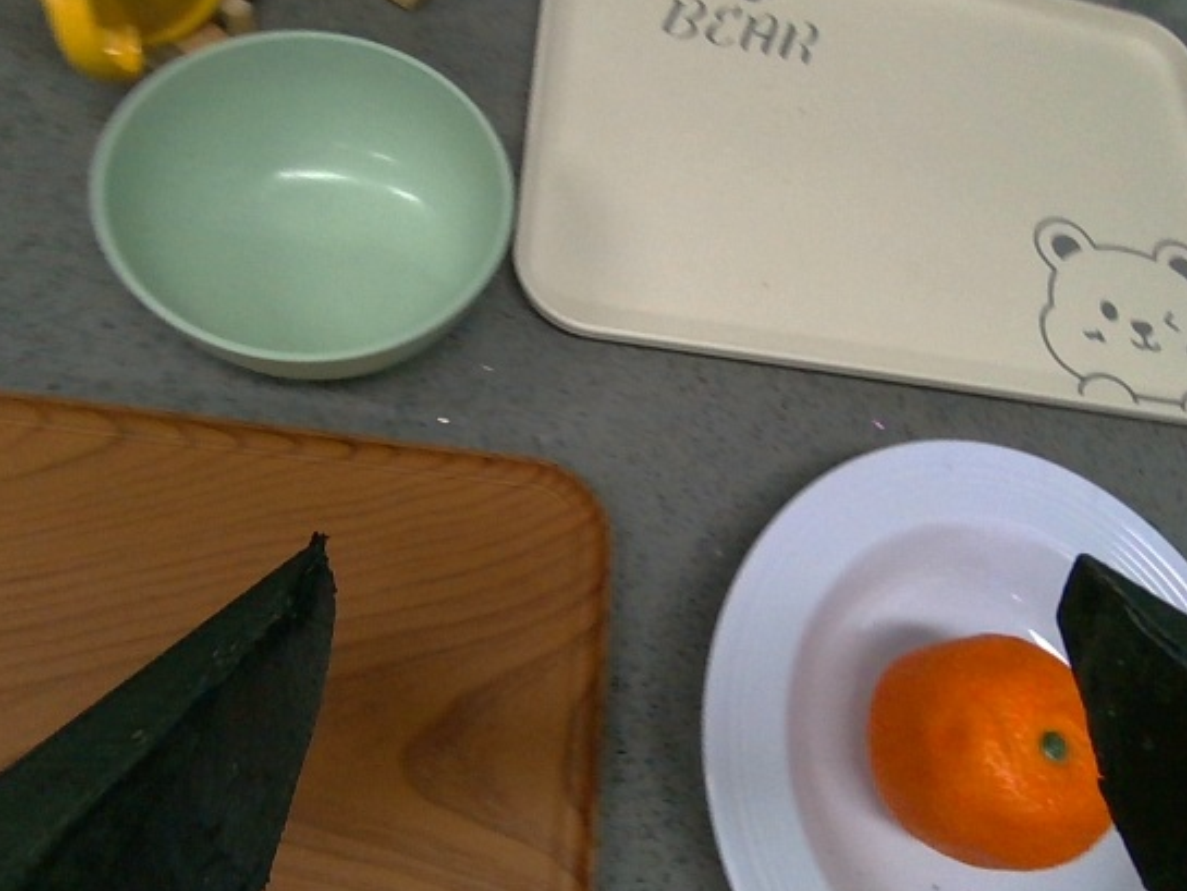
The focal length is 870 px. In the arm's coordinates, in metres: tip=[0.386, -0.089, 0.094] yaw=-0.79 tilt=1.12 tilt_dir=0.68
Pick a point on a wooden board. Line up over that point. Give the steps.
Wooden board: at (83, 530)
Going straight down, the gripper lands at: (504, 835)
Error right in the picture ≈ -0.142 m
Error up in the picture ≈ 0.081 m
Picture right, in the arm's axes = (cos(yaw), sin(yaw)) = (cos(-0.79), sin(-0.79)) = (0.704, -0.710)
Picture up, in the arm's axes = (-sin(yaw), cos(yaw)) = (0.710, 0.704)
Move = error right × picture right + error up × picture up = -0.142 × (0.704, -0.710) + 0.081 × (0.710, 0.704) = (-0.042, 0.158) m
New position = tip + move = (0.386, -0.089) + (-0.042, 0.158) = (0.344, 0.069) m
Distance to move = √((-0.042)² + 0.158²) = 0.163 m
Lined up before moving (within 0.02 m)? 0.163 ≥ 0.02, so no
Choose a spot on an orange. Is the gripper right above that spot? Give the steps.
Orange: at (985, 770)
Going straight down, the gripper lands at: (504, 835)
Error right in the picture ≈ 0.131 m
Error up in the picture ≈ 0.015 m
Picture right, in the arm's axes = (cos(yaw), sin(yaw)) = (cos(-0.79), sin(-0.79)) = (0.704, -0.710)
Picture up, in the arm's axes = (-sin(yaw), cos(yaw)) = (0.710, 0.704)
Move = error right × picture right + error up × picture up = 0.131 × (0.704, -0.710) + 0.015 × (0.710, 0.704) = (0.103, -0.082) m
New position = tip + move = (0.386, -0.089) + (0.103, -0.082) = (0.489, -0.171) m
Distance to move = √(0.103² + (-0.082)²) = 0.132 m
Lined up (within 0.02 m)? 0.132 ≥ 0.02, so no
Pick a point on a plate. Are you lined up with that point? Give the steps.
Plate: at (931, 541)
Going straight down, the gripper lands at: (504, 835)
Error right in the picture ≈ 0.149 m
Error up in the picture ≈ 0.103 m
Picture right, in the arm's axes = (cos(yaw), sin(yaw)) = (cos(-0.79), sin(-0.79)) = (0.704, -0.710)
Picture up, in the arm's axes = (-sin(yaw), cos(yaw)) = (0.710, 0.704)
Move = error right × picture right + error up × picture up = 0.149 × (0.704, -0.710) + 0.103 × (0.710, 0.704) = (0.178, -0.033) m
New position = tip + move = (0.386, -0.089) + (0.178, -0.033) = (0.564, -0.122) m
Distance to move = √(0.178² + (-0.033)²) = 0.181 m
Lined up (within 0.02 m)? 0.181 ≥ 0.02, so no
